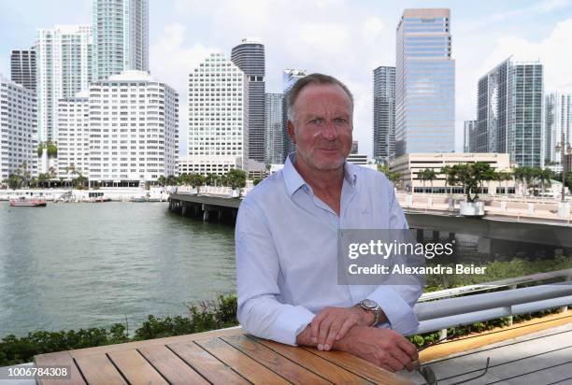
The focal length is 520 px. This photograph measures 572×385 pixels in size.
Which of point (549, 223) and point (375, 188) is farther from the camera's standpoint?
point (549, 223)

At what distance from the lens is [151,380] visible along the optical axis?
1754mm

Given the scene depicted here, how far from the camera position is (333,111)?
7.59 ft

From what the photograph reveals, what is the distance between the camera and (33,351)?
582cm

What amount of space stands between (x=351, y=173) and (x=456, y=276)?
30.8 ft

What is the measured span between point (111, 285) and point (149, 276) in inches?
124

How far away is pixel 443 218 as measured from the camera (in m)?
30.6

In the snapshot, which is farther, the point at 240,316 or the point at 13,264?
the point at 13,264

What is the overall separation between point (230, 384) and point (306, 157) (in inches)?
42.0

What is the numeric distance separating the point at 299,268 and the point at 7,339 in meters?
5.44

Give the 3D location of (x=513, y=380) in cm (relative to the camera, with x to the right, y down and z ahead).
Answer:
(155, 128, 352)

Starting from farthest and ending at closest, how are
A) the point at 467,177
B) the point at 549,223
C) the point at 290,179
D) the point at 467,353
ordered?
the point at 467,177
the point at 549,223
the point at 467,353
the point at 290,179

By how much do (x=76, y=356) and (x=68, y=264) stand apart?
105ft

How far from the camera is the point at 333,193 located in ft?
7.92

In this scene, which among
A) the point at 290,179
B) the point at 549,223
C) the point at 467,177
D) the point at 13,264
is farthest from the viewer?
the point at 467,177

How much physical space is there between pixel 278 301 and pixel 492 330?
355 centimetres

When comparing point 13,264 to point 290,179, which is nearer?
point 290,179

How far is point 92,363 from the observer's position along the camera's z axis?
6.33 feet

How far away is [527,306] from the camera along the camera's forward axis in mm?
3811

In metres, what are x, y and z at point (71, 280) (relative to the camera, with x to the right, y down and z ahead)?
(-10.55, 4.34, 25.41)

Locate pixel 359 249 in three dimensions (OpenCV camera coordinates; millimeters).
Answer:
(324, 254, 2281)

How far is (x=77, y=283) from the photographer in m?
24.5

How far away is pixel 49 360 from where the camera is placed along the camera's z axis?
1.96 m
